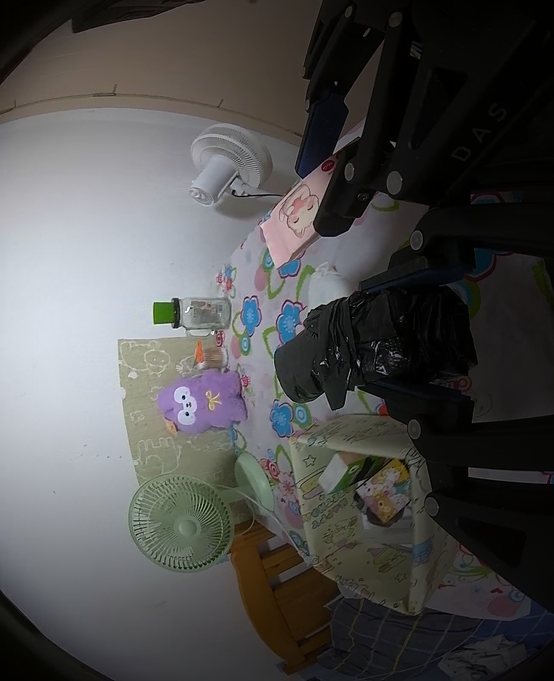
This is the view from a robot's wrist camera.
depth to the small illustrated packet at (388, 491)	21.6cm
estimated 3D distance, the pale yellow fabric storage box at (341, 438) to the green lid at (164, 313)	49.0cm
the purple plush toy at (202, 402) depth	55.3cm
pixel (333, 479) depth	23.7cm
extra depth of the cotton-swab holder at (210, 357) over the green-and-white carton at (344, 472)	40.0cm
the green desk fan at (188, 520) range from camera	36.3cm
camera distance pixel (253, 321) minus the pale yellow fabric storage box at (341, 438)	31.5cm
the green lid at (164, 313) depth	53.8cm
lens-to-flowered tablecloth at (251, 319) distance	53.5cm
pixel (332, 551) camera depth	25.5cm
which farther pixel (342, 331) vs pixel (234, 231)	pixel (234, 231)
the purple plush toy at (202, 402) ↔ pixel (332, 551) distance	41.7cm
